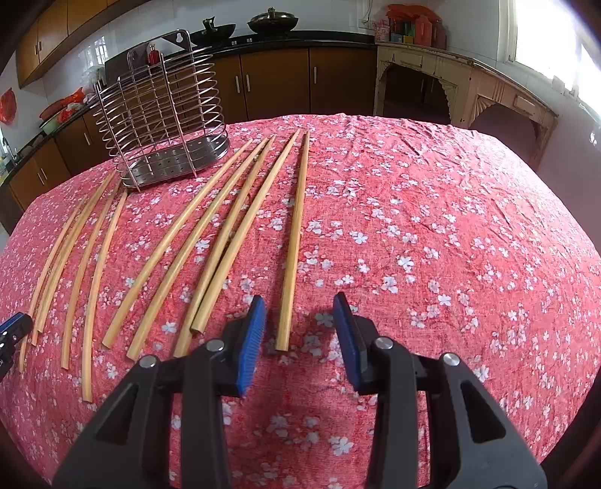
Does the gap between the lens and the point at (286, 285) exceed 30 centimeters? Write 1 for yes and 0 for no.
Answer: 0
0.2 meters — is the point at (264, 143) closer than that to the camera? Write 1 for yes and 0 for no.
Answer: 0
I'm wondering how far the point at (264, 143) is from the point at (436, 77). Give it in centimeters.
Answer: approx. 82.1 centimeters
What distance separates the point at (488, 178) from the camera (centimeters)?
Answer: approx. 22.9 centimeters
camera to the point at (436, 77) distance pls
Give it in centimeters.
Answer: approx. 58.2 centimeters
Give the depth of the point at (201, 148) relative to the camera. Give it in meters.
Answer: approx. 0.224 meters
